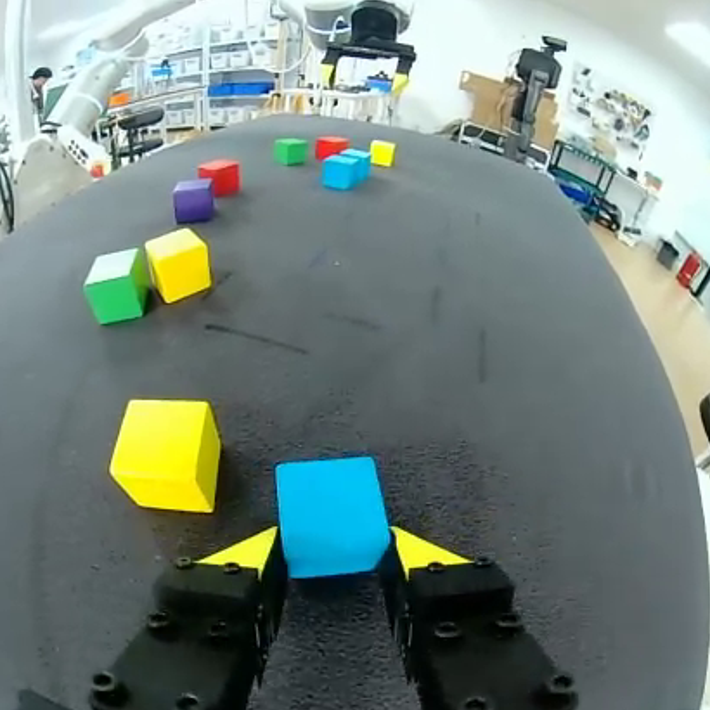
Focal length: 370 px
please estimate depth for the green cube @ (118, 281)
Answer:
Roughly 6.2 inches
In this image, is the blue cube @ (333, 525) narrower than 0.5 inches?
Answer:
No
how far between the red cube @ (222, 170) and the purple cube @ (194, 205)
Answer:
Roughly 2.7 inches
